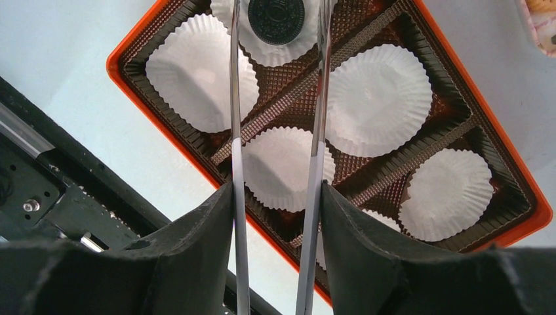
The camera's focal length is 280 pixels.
[request] Let me know the depth of the round black cookie at <277, 16>. Use a full sentence.
[reply] From the viewpoint of this photo, the round black cookie at <277, 16> is 22.8 cm away.
